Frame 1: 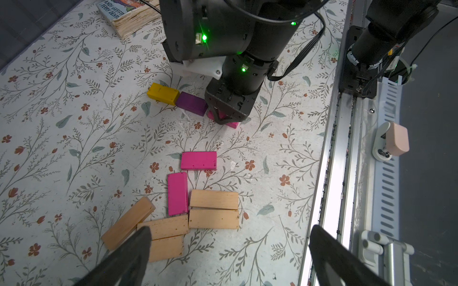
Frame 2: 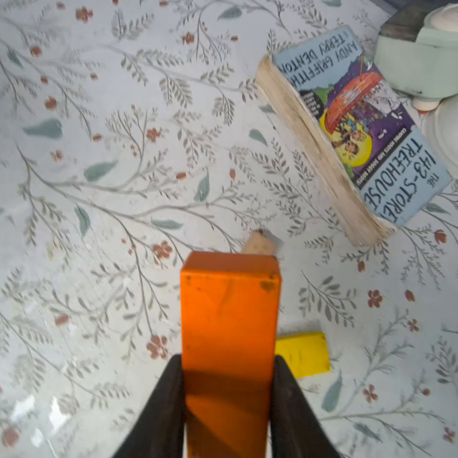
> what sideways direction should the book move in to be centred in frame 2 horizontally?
Left.
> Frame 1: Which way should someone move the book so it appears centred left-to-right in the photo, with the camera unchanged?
Right.
